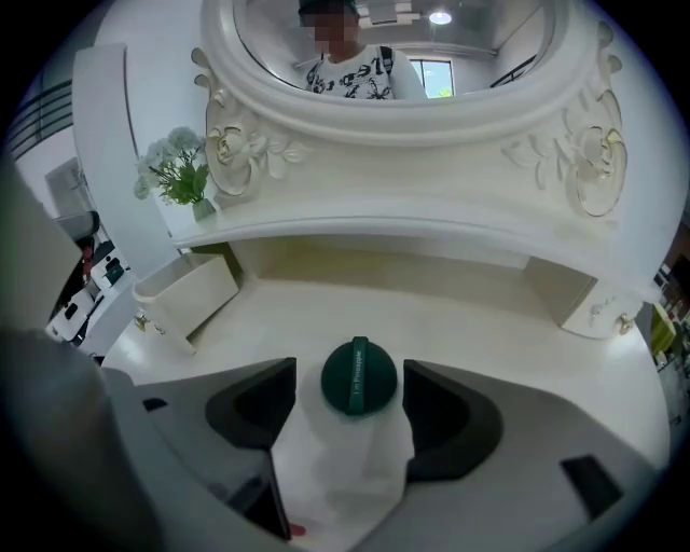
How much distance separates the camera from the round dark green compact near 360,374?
Roughly 9.6 centimeters

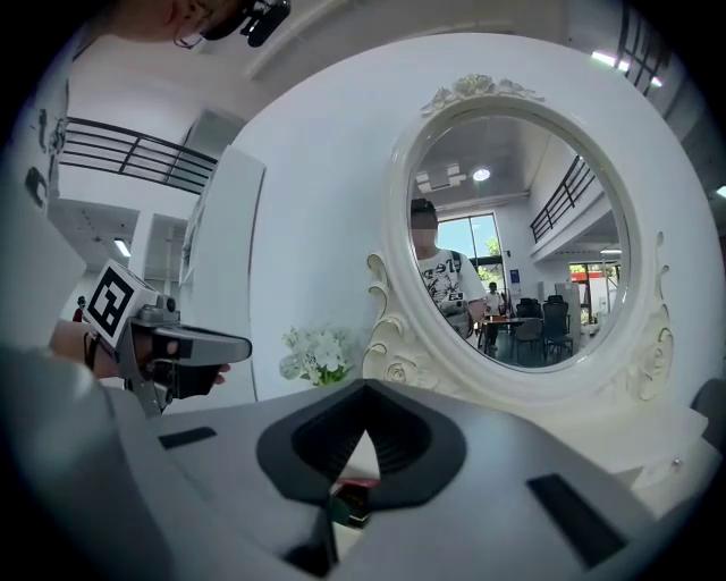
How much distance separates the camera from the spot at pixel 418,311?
Roughly 27.6 centimeters

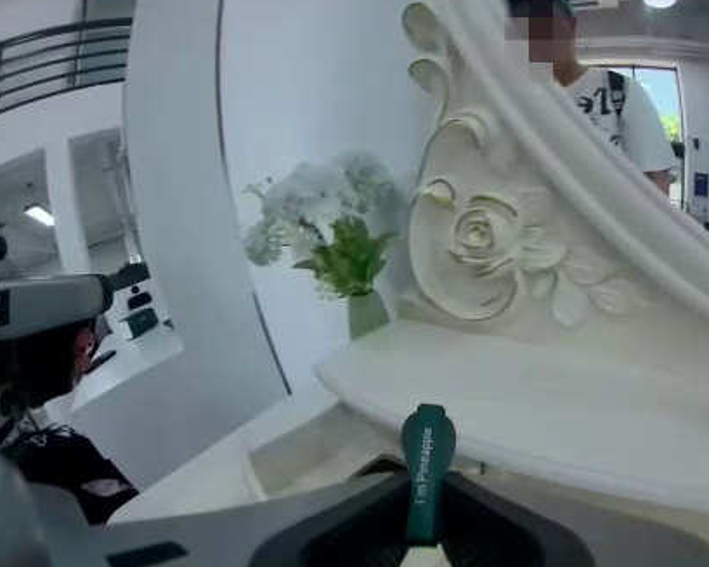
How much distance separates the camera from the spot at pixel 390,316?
Roughly 31.9 centimeters

